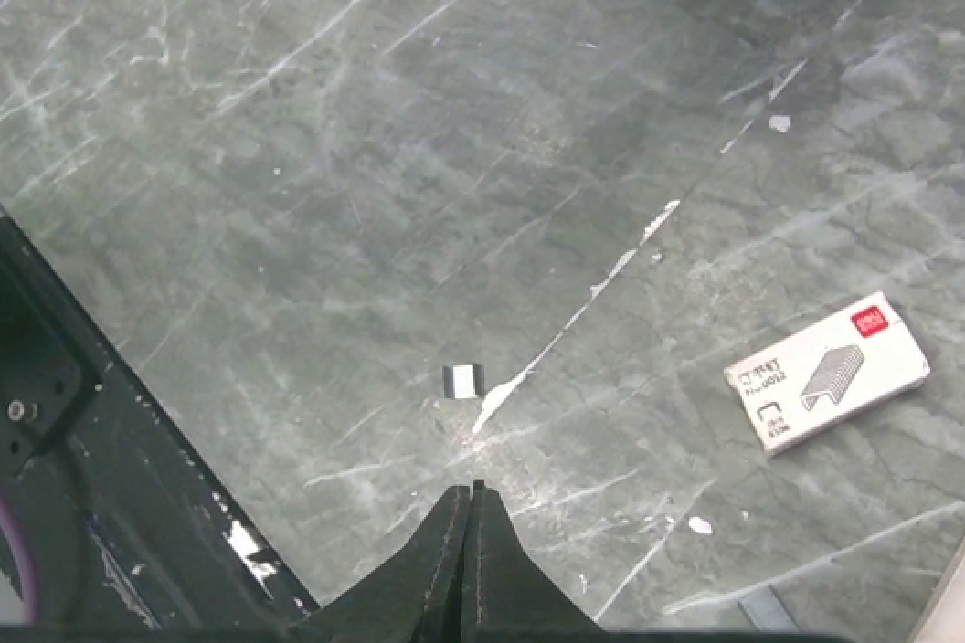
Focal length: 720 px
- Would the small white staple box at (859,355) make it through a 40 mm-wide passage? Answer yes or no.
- yes
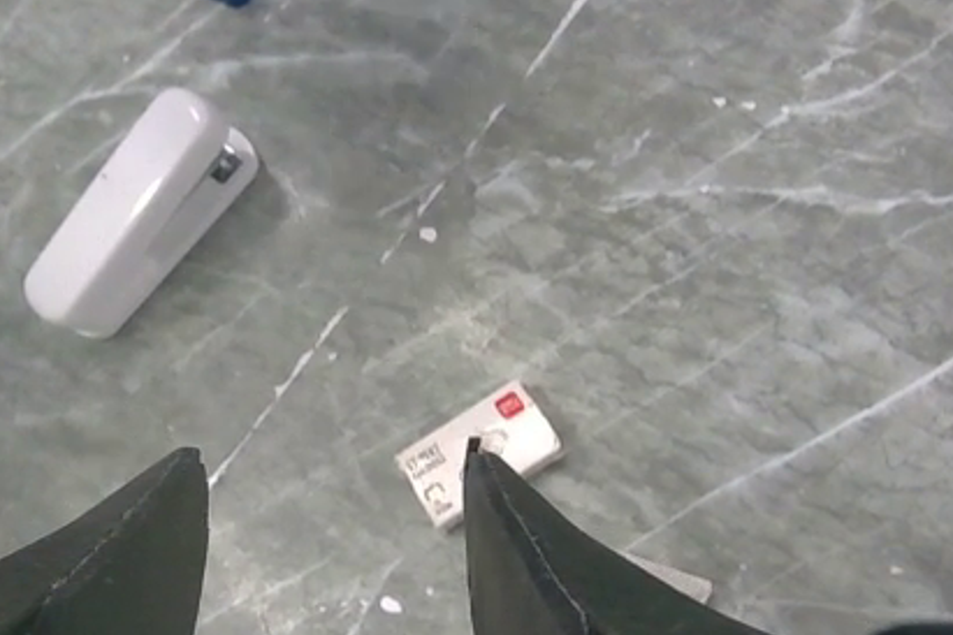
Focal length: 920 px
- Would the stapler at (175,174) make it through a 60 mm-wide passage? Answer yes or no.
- yes
